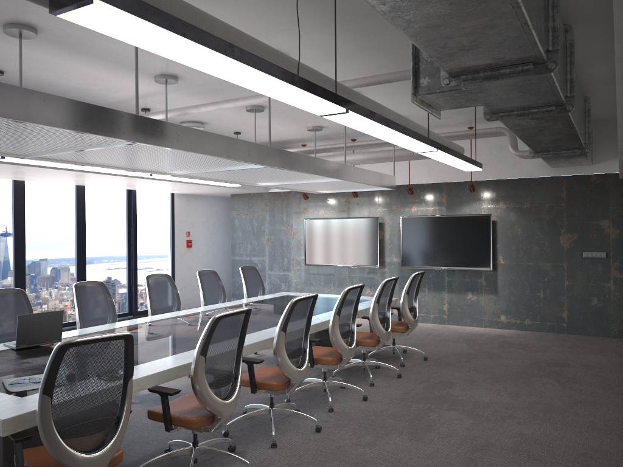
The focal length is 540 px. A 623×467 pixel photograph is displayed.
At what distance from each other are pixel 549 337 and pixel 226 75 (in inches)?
293

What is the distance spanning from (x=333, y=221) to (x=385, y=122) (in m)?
6.47

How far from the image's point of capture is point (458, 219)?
9352mm

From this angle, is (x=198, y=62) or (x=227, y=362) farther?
(x=227, y=362)

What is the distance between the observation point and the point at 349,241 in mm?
10395

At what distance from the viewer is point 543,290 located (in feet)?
28.8

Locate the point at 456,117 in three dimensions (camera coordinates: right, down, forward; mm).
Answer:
(2139, -1718, 7954)

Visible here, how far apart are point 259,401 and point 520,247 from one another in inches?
220

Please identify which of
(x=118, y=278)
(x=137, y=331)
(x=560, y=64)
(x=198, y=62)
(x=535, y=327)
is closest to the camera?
(x=198, y=62)

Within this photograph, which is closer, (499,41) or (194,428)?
(499,41)

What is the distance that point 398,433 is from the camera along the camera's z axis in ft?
14.6

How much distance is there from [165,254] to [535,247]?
23.9ft

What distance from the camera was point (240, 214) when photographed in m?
11.9

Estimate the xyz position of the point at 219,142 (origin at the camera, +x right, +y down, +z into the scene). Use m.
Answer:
(-0.76, -0.76, 4.48)

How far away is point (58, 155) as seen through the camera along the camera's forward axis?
4403 mm

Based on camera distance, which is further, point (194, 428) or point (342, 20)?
point (342, 20)

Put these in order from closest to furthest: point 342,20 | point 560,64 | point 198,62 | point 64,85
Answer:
1. point 198,62
2. point 560,64
3. point 342,20
4. point 64,85

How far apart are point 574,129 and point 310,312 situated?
3.27 m

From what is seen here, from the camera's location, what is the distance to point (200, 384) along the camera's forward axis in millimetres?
3449

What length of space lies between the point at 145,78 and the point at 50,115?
113 inches

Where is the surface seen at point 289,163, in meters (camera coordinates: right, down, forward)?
(-0.22, -0.70, 5.43)

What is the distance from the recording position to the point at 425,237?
965 cm

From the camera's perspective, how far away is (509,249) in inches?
356
